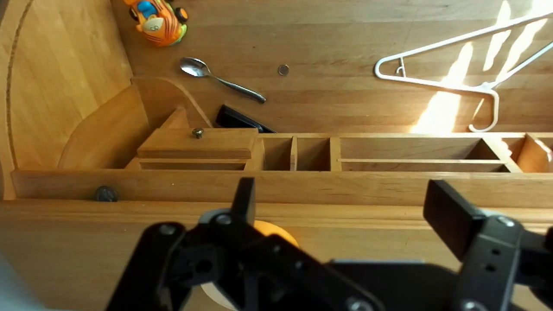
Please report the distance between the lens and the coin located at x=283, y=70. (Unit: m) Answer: 0.708m, roughly.
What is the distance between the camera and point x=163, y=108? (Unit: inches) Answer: Estimated at 30.3in.
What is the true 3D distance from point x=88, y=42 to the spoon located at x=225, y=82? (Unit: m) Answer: Somewhere around 0.276m.
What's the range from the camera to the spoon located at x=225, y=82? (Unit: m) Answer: 0.734m.
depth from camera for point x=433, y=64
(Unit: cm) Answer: 67.4cm from the camera.
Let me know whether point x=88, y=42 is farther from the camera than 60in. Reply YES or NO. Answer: NO
